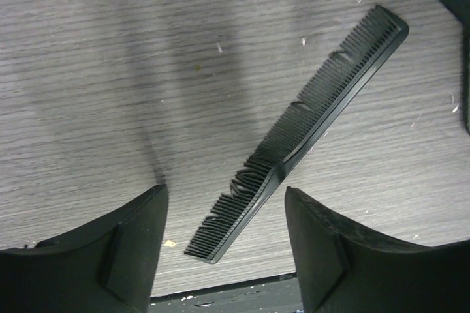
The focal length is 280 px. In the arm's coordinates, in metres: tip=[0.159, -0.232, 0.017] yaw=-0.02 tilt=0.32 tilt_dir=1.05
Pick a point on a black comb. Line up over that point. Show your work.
Black comb: pixel (371, 42)
Spot straight below the gripper: (222, 183)
Gap right in the picture ≈ 0.064 m
Gap up in the picture ≈ 0.073 m
Picture right, in the arm's axes = (cos(yaw), sin(yaw)) = (cos(-0.02), sin(-0.02)) = (1.000, -0.020)
Picture up, in the arm's axes = (-sin(yaw), cos(yaw)) = (0.020, 1.000)
Move = gap right · picture right + gap up · picture up = 0.064 · (1.000, -0.020) + 0.073 · (0.020, 1.000) = (0.065, 0.072) m
New position = tip + move = (0.159, -0.232) + (0.065, 0.072) = (0.224, -0.160) m
Length of the move = √(0.065² + 0.072²) = 0.097 m
Lined up before moving (within 0.02 m)? 0.097 ≥ 0.02, so no
